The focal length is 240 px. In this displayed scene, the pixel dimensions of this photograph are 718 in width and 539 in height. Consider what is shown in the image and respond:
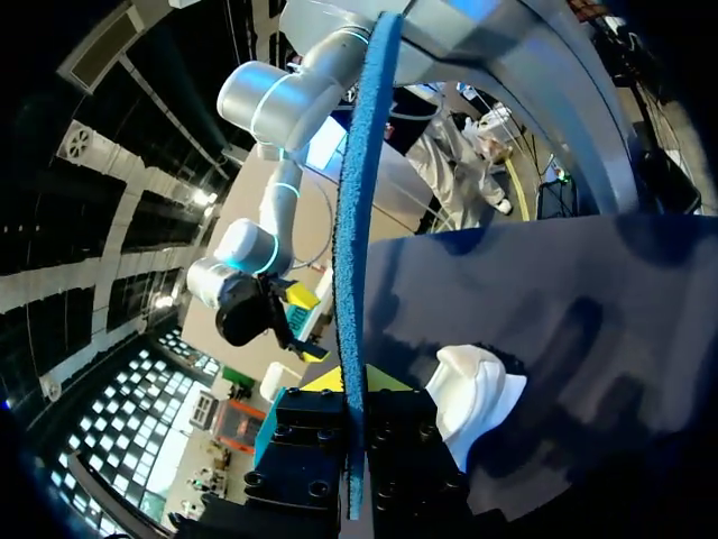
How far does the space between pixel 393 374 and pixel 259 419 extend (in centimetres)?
373.1

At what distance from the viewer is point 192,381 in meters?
5.49

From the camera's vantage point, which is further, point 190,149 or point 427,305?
point 190,149

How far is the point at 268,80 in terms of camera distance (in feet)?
0.82

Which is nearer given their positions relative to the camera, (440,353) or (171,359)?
(440,353)

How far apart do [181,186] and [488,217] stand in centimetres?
589.7

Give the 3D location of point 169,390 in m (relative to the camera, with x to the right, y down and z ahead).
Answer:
(-5.915, 3.635, 5.069)

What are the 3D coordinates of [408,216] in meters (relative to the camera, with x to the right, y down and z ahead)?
(0.518, -0.590, 2.290)

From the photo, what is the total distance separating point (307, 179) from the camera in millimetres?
2017

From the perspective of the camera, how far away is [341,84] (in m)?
0.31

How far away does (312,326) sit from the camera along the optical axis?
1.80m

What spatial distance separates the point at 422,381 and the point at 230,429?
367.8 centimetres

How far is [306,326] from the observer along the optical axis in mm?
1787

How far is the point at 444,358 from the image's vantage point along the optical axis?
23.6cm

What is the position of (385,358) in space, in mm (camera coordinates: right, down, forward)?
(67, 201, 542)

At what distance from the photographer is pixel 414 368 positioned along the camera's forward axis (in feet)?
1.42

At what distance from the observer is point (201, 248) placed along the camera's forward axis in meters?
5.57

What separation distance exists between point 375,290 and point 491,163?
182.8 centimetres

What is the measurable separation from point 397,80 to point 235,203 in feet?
6.58

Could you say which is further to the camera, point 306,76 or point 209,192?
point 209,192

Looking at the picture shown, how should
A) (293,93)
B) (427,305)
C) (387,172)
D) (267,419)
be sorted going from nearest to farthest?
(293,93) < (427,305) < (267,419) < (387,172)

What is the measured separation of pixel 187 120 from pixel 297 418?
5478 millimetres

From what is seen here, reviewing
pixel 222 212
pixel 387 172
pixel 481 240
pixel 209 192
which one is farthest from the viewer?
pixel 209 192
